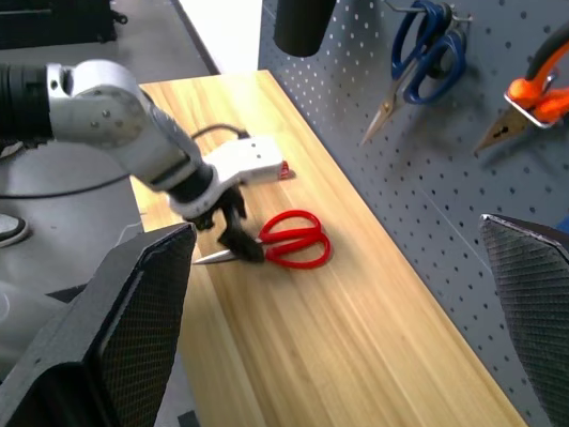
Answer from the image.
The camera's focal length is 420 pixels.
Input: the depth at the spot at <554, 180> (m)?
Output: 0.310 meters
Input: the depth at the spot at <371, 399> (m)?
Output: 0.417 meters
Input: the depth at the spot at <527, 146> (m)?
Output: 0.322 meters
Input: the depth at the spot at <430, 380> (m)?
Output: 0.434 meters
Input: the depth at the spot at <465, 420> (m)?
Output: 0.410 meters
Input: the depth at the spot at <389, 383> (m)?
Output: 0.428 meters
